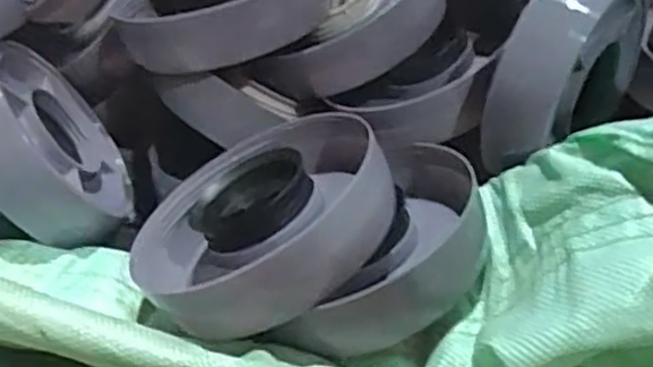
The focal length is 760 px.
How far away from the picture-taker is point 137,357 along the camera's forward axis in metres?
0.36

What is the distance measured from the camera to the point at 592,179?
1.292 ft

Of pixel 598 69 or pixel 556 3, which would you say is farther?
pixel 598 69

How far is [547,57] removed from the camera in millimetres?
442

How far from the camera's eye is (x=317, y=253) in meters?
0.40

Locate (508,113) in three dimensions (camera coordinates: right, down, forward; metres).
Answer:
(0.113, -0.043, 0.465)

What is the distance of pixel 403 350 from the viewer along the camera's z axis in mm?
419

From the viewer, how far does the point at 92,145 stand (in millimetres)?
610

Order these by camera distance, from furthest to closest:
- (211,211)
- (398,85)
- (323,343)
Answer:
(398,85), (211,211), (323,343)

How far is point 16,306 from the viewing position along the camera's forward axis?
0.38 m

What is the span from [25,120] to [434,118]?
0.916 feet

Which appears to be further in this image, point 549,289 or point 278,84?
point 278,84

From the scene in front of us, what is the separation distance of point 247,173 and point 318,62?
0.11 meters

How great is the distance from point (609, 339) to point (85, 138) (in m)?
0.43

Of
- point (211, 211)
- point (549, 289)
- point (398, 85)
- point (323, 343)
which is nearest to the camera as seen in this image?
point (549, 289)

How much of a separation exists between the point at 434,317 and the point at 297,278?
0.08m

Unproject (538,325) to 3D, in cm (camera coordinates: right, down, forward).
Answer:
(10.1, 6.8, 36.0)

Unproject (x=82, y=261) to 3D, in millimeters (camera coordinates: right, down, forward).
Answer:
(-165, 52, 522)

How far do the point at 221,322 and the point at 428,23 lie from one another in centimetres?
24.9

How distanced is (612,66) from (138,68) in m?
0.36

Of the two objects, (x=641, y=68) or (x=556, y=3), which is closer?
(x=556, y=3)

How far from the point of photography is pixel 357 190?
0.40 meters

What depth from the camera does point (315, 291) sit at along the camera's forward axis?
411mm
